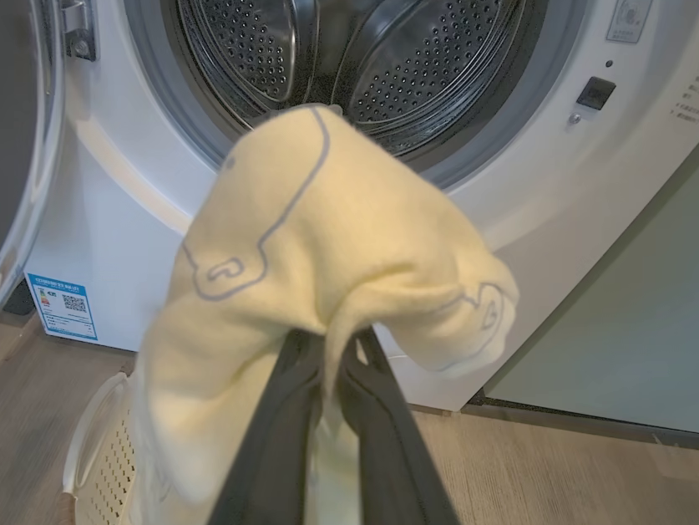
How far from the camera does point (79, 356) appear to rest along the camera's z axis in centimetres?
55.4

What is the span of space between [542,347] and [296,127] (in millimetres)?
505

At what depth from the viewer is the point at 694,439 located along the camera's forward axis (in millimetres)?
737

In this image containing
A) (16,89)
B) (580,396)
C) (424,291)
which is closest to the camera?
(424,291)

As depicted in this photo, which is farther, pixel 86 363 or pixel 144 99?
pixel 86 363

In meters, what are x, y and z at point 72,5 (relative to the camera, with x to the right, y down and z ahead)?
(-0.203, -0.189, 0.279)

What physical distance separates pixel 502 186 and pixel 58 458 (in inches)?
22.66

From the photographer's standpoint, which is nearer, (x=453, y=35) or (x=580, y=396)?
(x=453, y=35)

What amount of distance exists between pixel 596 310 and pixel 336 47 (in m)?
0.392

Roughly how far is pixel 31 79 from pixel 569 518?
0.752 m

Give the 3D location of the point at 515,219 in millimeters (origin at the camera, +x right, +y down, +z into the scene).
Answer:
(157, -40, 389)

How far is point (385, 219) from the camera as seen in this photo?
0.291 feet

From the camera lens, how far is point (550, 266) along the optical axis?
1.374 ft

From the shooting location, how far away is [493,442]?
632 mm

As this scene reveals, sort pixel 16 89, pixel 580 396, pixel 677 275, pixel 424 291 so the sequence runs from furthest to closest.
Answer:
1. pixel 580 396
2. pixel 677 275
3. pixel 16 89
4. pixel 424 291

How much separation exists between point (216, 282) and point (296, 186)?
29 mm

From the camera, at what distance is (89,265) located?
0.444 m

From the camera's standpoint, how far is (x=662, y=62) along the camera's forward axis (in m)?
0.291

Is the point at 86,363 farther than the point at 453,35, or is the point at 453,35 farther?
the point at 86,363

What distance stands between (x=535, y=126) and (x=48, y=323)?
618 mm

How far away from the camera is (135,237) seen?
41.2 cm

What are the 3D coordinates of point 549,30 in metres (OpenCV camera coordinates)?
(0.145, -0.167, 0.289)

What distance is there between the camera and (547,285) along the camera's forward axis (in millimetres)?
437
